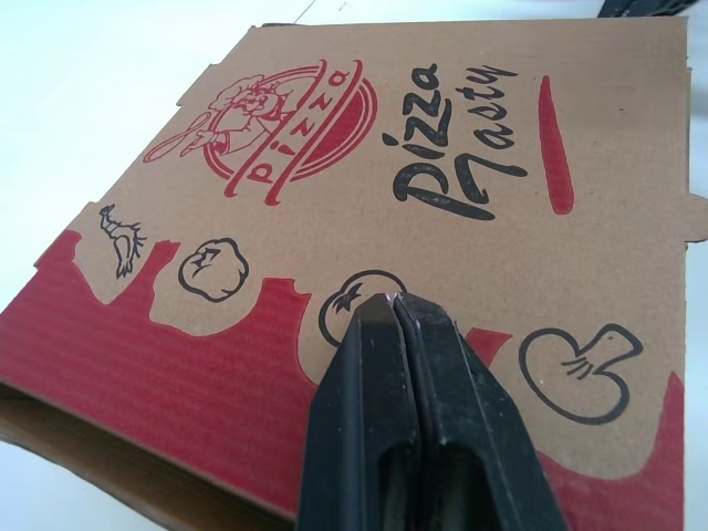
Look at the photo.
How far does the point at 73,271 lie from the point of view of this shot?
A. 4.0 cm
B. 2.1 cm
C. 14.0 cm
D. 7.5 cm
C.
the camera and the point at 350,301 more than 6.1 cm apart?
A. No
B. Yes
B.
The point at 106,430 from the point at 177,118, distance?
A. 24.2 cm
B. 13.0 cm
B.
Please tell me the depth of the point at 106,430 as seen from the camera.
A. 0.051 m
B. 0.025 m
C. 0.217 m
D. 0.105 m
D.
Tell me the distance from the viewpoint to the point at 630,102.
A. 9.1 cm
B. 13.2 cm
B.
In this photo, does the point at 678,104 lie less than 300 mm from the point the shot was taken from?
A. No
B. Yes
B.
